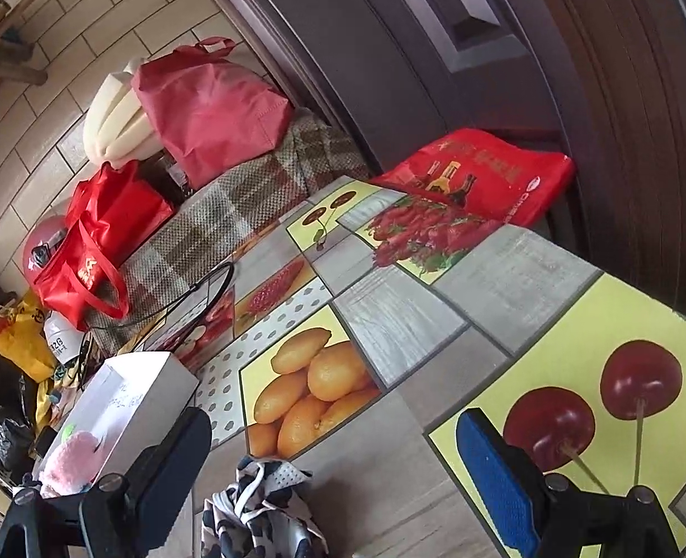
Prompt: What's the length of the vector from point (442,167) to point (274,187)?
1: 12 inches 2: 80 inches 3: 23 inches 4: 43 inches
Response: 1: 12 inches

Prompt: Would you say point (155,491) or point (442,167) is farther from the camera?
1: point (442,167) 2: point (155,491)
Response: 1: point (442,167)

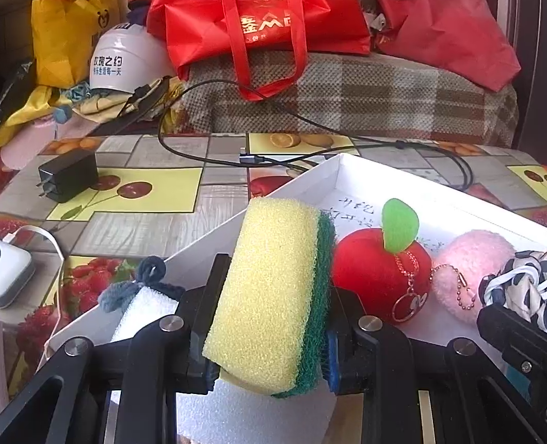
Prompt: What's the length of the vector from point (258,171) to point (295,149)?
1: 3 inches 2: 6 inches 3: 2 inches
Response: 1: 3 inches

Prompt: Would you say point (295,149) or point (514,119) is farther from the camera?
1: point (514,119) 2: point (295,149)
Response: 1: point (514,119)

